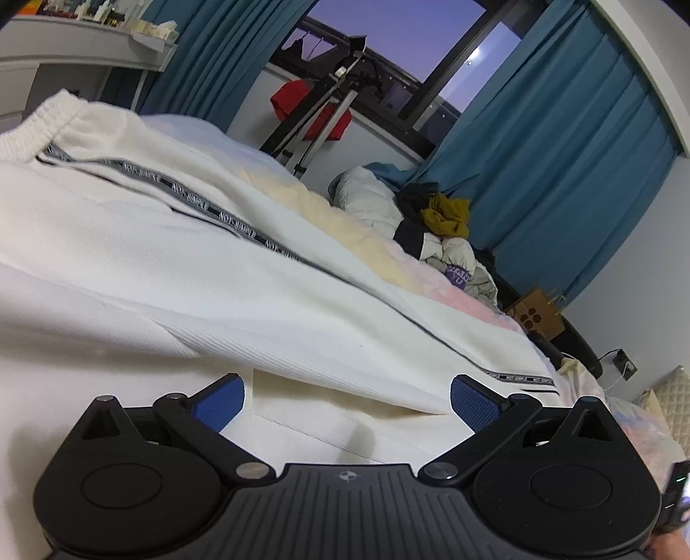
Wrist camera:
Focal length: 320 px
[request] Can you measure the point at (456, 115) to the point at (327, 165), in m?
[reply] 0.83
[request] Straight-line distance, the point at (224, 79) to the point at (207, 87), in m?
[reply] 0.10
[request] How far back from the lens is the point at (207, 87), in m?
[reply] 1.34
[request] Can you tell me which is farther away, the point at (492, 114) or the point at (456, 115)?
[reply] point at (456, 115)
[request] Compute the depth of the point at (161, 107) in camera coordinates. [m]
[reply] 1.35
